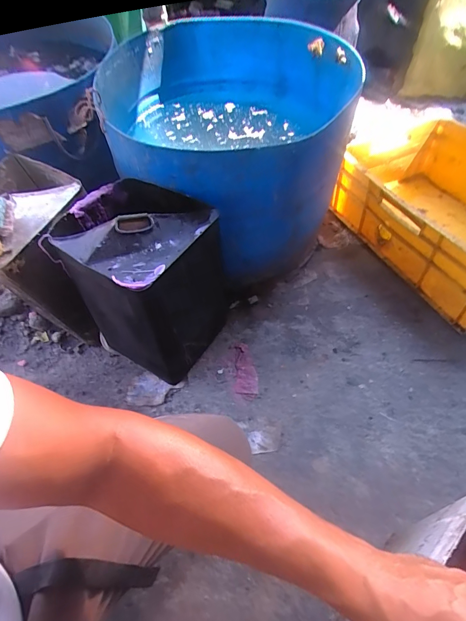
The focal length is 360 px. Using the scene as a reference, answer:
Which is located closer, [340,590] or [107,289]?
[340,590]

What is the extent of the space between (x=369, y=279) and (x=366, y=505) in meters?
0.576

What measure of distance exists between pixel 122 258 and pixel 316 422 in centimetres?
51.2

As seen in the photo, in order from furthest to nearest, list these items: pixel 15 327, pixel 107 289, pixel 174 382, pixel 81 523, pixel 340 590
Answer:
pixel 15 327
pixel 174 382
pixel 107 289
pixel 81 523
pixel 340 590

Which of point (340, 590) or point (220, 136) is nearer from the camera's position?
point (340, 590)

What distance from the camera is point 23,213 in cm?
66.3

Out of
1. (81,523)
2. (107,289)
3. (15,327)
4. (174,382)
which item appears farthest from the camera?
(15,327)

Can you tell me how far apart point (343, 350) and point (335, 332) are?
54 millimetres

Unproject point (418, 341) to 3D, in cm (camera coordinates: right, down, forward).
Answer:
(44.2, 7.5, 85.1)

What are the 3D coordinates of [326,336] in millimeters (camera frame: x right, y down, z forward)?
(233, 65, 887)

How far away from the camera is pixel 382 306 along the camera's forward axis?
3.023ft

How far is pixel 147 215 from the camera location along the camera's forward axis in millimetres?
620

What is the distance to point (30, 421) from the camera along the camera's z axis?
251 millimetres

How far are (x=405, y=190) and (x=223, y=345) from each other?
2.650 feet

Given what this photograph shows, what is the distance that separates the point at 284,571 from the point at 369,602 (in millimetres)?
64

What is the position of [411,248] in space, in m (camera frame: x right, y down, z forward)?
(0.449, -0.156, 0.892)

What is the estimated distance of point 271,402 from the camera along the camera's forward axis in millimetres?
798

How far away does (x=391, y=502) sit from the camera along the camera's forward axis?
64.4cm

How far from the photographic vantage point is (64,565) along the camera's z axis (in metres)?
0.362

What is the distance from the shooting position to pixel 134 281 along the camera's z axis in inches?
22.70

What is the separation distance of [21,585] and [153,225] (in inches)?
19.87

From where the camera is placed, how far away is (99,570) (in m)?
0.384
